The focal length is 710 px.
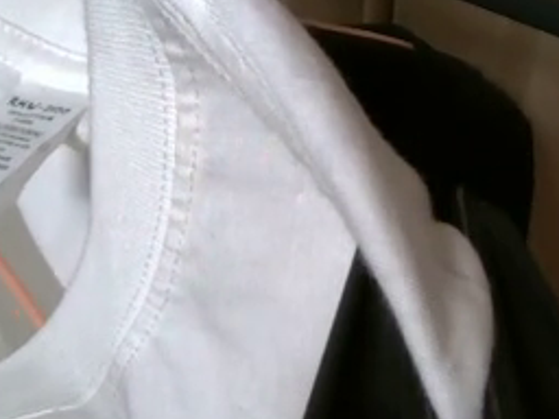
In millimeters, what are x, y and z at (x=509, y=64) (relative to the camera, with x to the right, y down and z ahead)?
(228, -143, 679)

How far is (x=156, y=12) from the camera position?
0.118m

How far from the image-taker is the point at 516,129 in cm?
57.3

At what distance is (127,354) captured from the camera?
156 mm

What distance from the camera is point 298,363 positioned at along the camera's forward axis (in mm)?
126

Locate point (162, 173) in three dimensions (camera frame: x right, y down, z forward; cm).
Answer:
(-2.1, -0.6, 13.3)

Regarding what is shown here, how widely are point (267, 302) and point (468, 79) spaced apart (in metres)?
0.473

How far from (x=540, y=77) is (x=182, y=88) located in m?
0.607

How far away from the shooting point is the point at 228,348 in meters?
0.136

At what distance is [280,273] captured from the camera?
12.5 cm

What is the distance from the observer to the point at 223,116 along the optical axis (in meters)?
0.123

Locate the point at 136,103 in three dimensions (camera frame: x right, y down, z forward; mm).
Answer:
(-25, -19, 131)

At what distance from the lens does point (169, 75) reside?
12.5 centimetres

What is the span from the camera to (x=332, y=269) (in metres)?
0.119

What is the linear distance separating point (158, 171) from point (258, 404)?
4.7 centimetres
